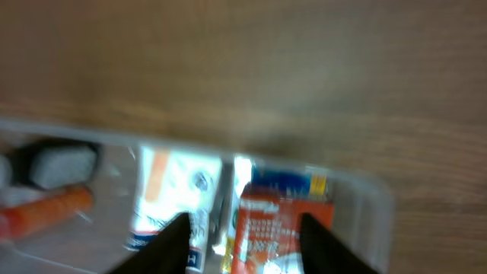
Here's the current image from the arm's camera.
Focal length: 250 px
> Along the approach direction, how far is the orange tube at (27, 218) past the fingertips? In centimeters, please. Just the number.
10.0
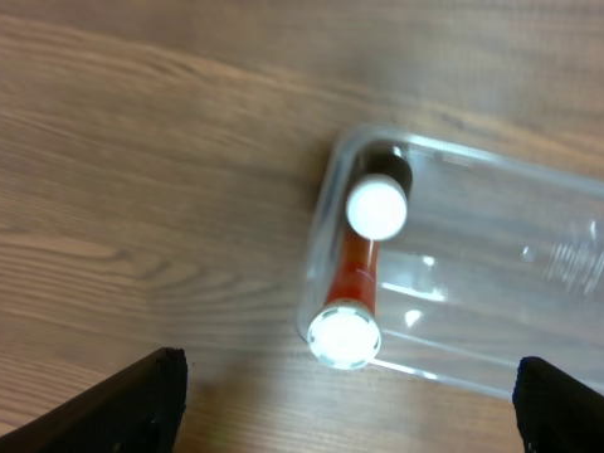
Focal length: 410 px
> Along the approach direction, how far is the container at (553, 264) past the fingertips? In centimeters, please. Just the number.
20.4
